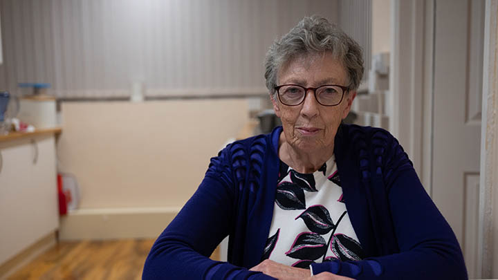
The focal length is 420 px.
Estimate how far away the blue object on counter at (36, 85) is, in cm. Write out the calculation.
Opposite edges: (17, 84), (50, 85)
Physical span ≈ 26.2 cm
Span in the image = √((50 − 17)² + (85 − 84)²) = 33 px
Distance = focal length × physical span / span in the image = 420 × 26.2 / 33 = 333.5 cm
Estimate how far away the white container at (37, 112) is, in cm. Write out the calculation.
Opposite edges: (17, 112), (57, 112)
Physical span ≈ 31.9 cm
Span in the image = 57 − 17 = 40 px
Distance = focal length × physical span / span in the image = 420 × 31.9 / 40 = 334.9 cm
